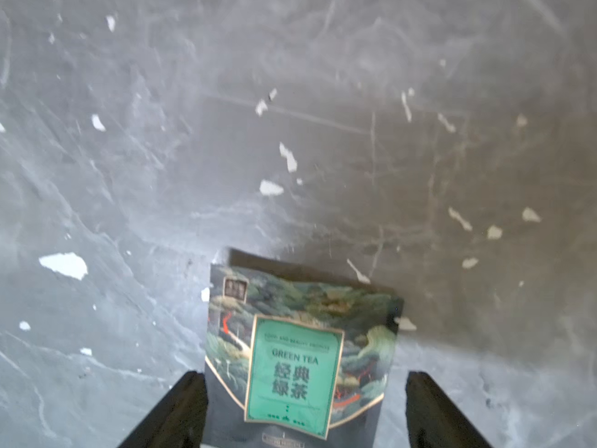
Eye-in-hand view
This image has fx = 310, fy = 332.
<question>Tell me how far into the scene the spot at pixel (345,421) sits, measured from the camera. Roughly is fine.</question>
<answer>I'd say 14 cm.</answer>
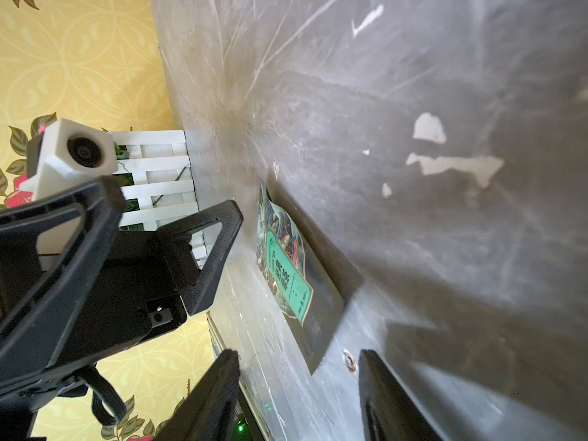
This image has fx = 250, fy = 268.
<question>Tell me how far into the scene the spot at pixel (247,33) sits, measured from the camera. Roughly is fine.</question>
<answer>I'd say 15 cm.</answer>
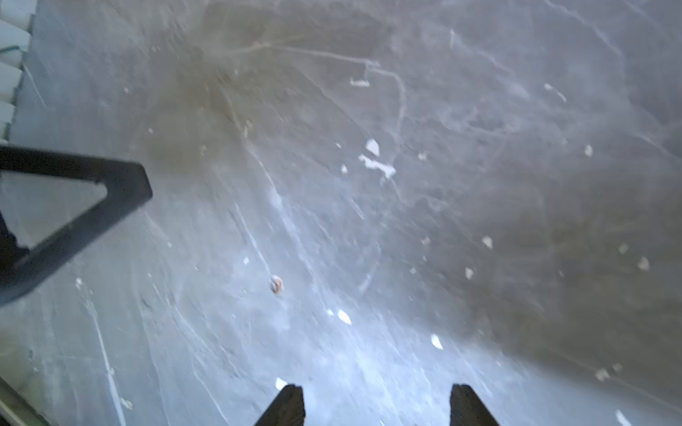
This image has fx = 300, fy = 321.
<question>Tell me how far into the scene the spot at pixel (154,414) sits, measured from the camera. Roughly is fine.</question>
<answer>I'd say 24 cm.</answer>
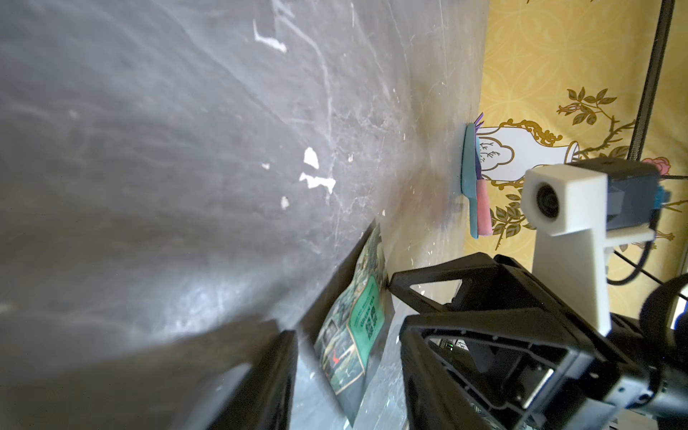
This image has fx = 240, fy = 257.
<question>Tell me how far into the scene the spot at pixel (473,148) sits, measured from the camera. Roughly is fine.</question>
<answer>I'd say 43 cm.</answer>
